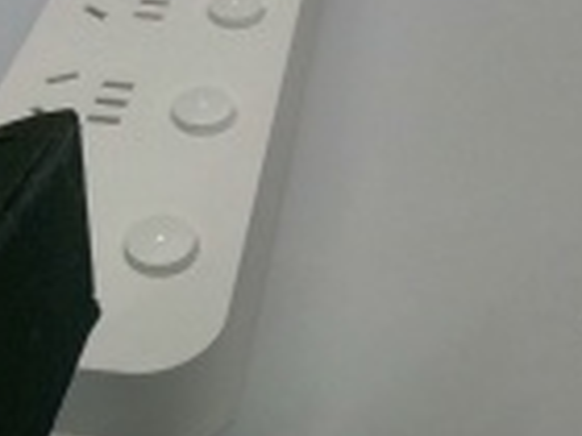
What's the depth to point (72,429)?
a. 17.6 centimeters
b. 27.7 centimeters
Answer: a
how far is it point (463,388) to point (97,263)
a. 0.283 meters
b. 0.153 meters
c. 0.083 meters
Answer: c
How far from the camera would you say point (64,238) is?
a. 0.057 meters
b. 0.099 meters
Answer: b
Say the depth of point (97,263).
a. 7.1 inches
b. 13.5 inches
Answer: a
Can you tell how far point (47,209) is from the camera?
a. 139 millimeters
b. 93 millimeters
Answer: b
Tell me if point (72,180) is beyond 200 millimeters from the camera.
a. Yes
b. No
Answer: b
